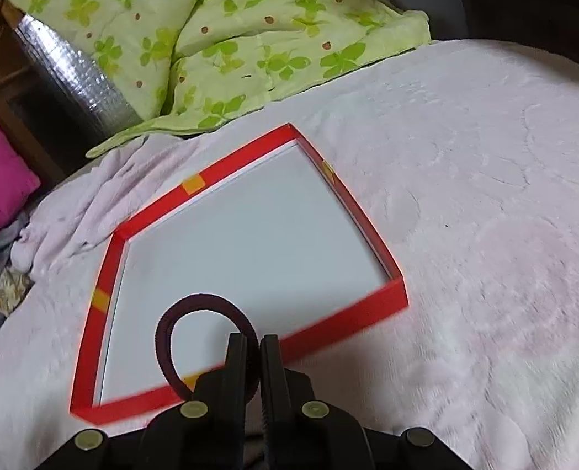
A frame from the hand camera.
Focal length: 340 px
At what distance from the camera does the surface at 387,314 appear (centimetres)? Leave out the unit.
Answer: 19.4
Which has the larger depth value, the surface at 521,188 or the surface at 499,107?
Answer: surface at 499,107
is the surface at 309,314 closer than 10cm to the camera
Answer: no
Does the camera see the surface at 72,183 from a shorter distance than the surface at 473,384?
Answer: no
